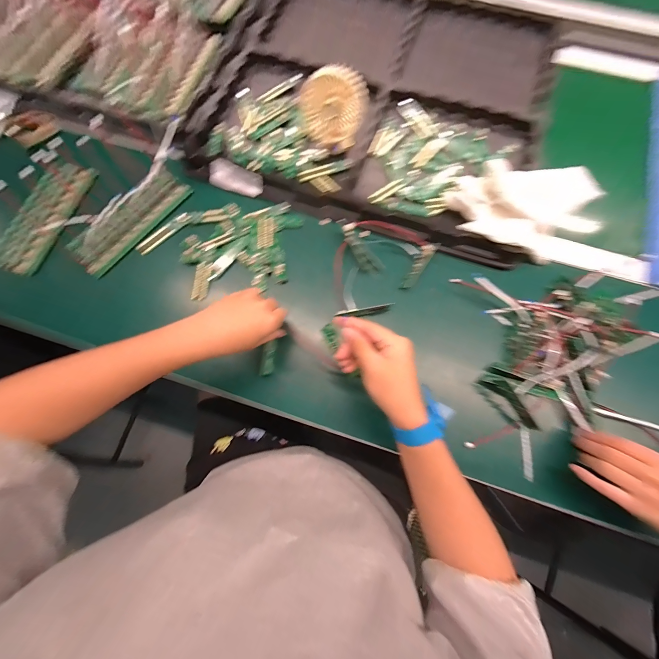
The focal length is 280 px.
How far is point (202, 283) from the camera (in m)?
0.424
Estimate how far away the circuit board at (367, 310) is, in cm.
41.0
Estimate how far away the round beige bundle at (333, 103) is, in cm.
43.2
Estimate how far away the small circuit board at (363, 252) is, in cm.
42.8
